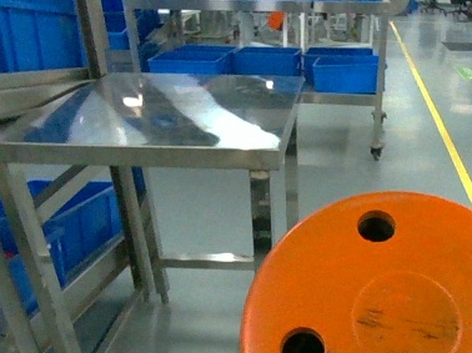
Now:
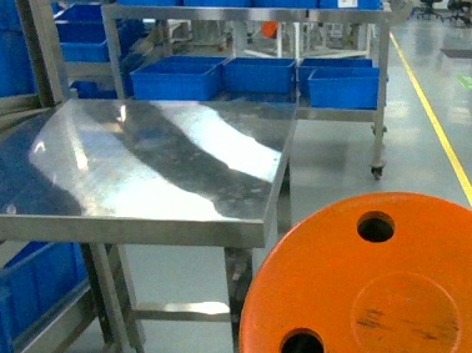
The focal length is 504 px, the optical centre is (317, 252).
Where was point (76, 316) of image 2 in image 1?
[110, 263]
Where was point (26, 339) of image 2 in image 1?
[74, 276]
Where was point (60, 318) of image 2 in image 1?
[98, 263]
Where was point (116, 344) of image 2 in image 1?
[144, 290]
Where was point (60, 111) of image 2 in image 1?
[105, 81]
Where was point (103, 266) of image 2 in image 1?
[135, 219]
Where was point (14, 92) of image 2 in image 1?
[69, 66]
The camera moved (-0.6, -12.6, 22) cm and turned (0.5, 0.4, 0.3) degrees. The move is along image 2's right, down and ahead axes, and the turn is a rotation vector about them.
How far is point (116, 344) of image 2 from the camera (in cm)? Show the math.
Match in image 1: (144, 290)
Lens distortion: small
Corrected for the turn = (144, 290) rotated by (-0.5, -0.4, -0.3) degrees = (140, 295)
Disparity in y = 295 - 344 = -49 px
Pixels from centre = 295 - 252 = 43 px
Depth = (focal length × move down - pixels from centre × move ahead) / disparity = (504 × (-12.6) - 43 × 22) / (-49) = (-6350.4 - 946) / (-49) = -7296.4 / (-49) = 148.9 cm
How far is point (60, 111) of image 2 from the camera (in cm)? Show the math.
Match in image 1: (105, 81)
Lens distortion: small
Corrected for the turn = (105, 81) rotated by (-0.5, -0.4, -0.3) degrees = (101, 87)
Disparity in x = 101 - 60 = 41 px
Pixels from centre = 101 - 317 = -216 px
Depth = (focal length × move right - pixels from centre × move ahead) / disparity = (504 × (-0.6) - (-216) × 22) / 41 = (-302.4 - (-4752)) / 41 = 4449.6 / 41 = 108.5 cm
